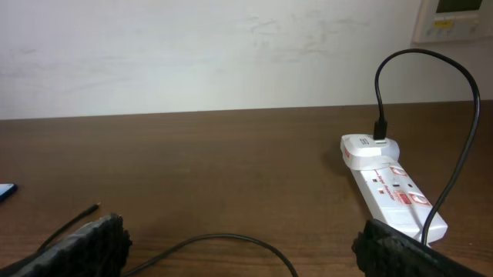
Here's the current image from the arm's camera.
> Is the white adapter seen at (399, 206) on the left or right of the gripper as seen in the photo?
right
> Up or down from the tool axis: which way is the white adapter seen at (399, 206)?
down
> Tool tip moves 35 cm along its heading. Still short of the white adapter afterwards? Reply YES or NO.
NO
